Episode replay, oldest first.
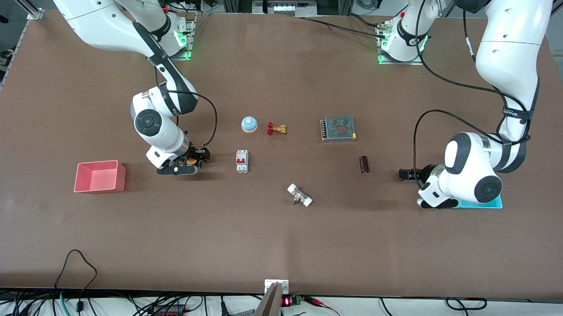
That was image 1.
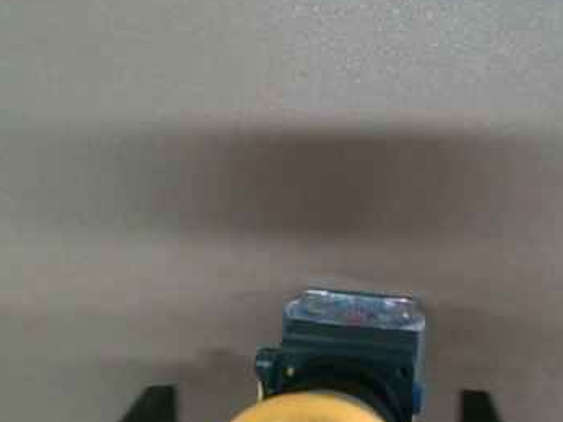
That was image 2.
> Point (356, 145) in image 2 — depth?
17.3 cm
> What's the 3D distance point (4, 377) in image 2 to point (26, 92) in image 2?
8.7 cm
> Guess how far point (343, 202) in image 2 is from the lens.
17.7 cm
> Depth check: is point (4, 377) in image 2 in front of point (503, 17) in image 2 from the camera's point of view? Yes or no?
No
